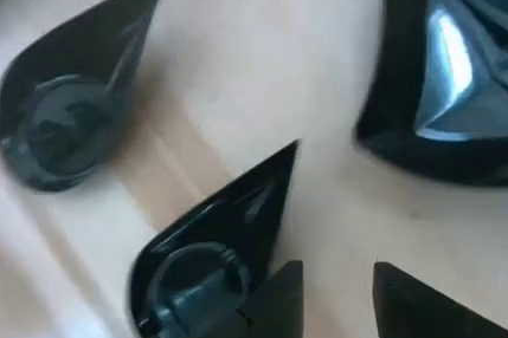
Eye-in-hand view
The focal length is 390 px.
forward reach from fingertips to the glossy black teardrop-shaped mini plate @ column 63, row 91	47 millimeters
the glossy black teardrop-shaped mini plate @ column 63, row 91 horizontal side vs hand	left
